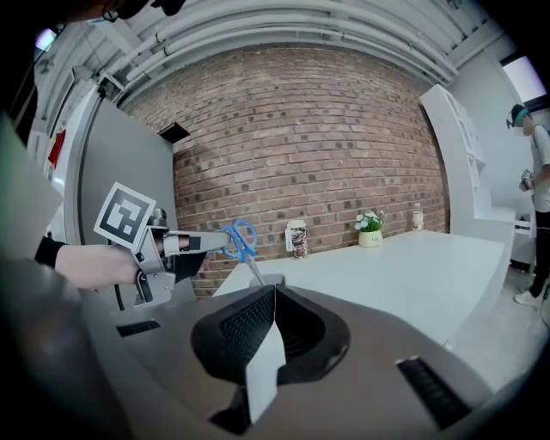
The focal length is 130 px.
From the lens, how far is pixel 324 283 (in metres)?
0.382

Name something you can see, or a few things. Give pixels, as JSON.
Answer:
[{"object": "box", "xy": [268, 281]}]

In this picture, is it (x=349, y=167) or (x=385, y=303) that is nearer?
(x=385, y=303)

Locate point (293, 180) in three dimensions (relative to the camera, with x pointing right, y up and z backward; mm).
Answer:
(93, 214, -657)

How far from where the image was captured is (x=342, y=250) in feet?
2.062

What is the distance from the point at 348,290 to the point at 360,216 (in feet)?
1.280

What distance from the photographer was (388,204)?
649 millimetres

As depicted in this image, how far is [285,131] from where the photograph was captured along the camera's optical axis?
636 millimetres

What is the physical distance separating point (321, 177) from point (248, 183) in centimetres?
39.0

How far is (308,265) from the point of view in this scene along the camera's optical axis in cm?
52.9

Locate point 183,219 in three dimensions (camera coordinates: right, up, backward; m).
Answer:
(-0.553, 0.008, -0.685)

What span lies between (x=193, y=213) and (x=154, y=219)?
0.617 m

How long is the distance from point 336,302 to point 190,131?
1.024 metres

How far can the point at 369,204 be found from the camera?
2.145ft

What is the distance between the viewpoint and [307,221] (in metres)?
0.671

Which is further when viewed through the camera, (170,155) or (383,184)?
(383,184)

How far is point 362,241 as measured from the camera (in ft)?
1.969

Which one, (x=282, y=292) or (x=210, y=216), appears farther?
(x=210, y=216)
